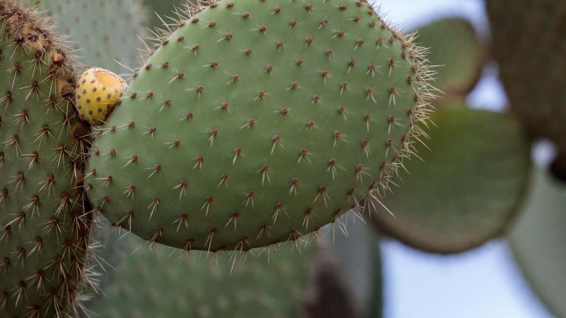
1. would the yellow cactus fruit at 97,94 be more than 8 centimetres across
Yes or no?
No
